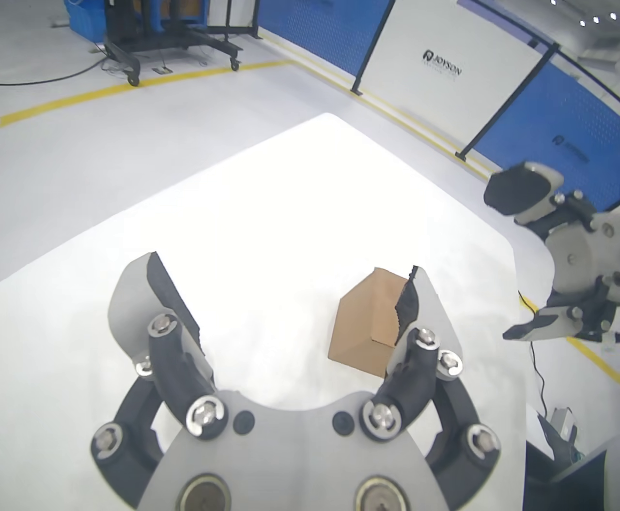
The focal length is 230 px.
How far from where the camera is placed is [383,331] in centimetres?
20.0

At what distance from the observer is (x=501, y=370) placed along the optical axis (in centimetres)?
33.1

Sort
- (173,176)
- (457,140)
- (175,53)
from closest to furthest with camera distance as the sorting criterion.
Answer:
(173,176)
(175,53)
(457,140)

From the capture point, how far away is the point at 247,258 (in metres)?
0.290

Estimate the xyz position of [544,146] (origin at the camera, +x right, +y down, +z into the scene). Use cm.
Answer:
(238.4, -108.6, 202.2)

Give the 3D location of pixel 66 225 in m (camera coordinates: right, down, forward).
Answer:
(-0.932, -0.138, 0.883)

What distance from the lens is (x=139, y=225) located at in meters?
0.262

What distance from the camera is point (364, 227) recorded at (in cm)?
40.2

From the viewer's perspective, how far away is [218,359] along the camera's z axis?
220 millimetres

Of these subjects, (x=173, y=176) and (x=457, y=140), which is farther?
(x=457, y=140)

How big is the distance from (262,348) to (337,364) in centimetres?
8.6

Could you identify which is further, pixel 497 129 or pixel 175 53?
pixel 497 129

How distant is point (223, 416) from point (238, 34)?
400.4 cm

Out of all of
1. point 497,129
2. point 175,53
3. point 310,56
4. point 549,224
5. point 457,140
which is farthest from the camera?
point 310,56

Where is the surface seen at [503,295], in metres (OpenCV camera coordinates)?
(0.406, 0.071, 0.436)

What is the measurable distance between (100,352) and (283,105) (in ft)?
7.485

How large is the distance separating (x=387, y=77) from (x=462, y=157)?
1.210 meters

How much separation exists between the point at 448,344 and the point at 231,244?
25.7cm

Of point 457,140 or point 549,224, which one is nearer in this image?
point 549,224

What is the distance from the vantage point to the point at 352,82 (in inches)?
104.75

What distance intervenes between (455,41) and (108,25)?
280.3 cm

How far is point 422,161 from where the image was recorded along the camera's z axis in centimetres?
213.8

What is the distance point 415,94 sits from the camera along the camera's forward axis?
238.1cm
